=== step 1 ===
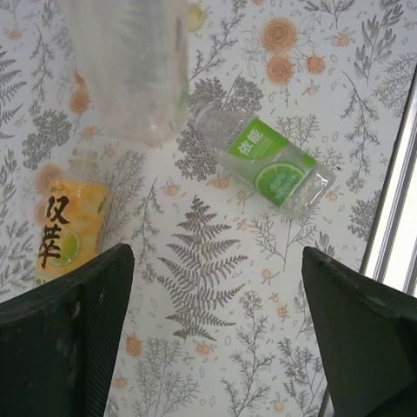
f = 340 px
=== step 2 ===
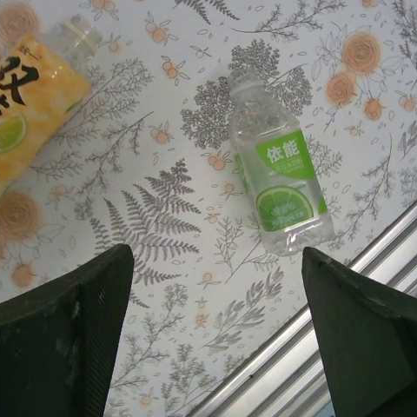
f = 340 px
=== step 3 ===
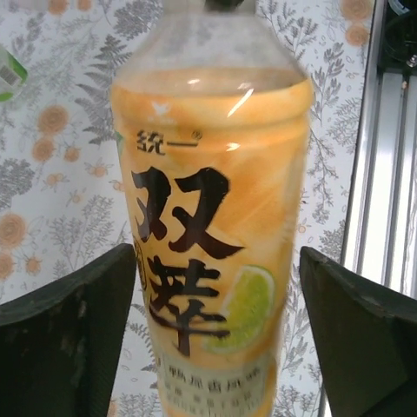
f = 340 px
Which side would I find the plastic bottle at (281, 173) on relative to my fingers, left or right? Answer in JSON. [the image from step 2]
{"estimate": "right"}
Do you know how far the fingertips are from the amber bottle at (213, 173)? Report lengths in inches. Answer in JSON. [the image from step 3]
{"estimate_in": 2.6}
